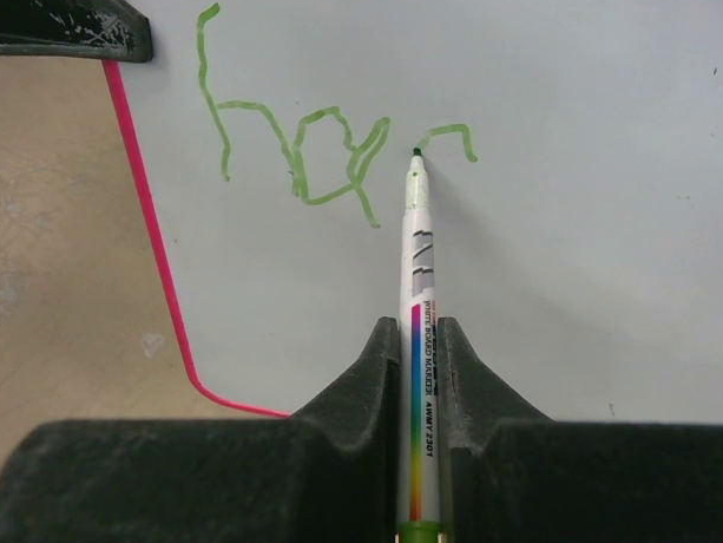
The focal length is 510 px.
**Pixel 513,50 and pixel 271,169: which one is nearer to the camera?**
Pixel 513,50

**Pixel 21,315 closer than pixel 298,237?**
No

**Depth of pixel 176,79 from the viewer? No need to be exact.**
Approx. 0.20 m

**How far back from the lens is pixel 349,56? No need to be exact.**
Approx. 0.18 m

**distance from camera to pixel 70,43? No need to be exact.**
Approx. 0.18 m

